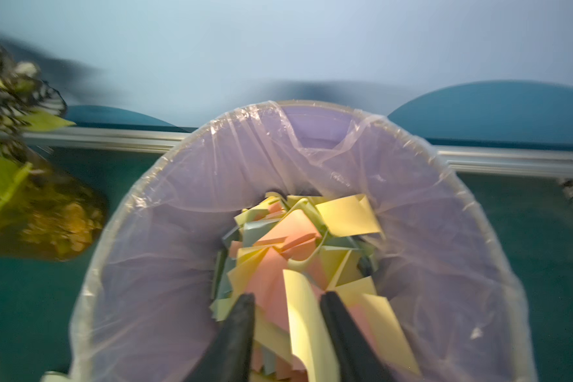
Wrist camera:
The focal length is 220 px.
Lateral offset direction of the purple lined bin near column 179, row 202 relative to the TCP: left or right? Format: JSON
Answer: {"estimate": "left"}
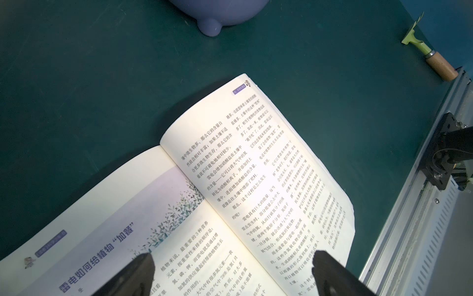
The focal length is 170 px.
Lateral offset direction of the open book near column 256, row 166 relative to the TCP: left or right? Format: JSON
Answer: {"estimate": "right"}
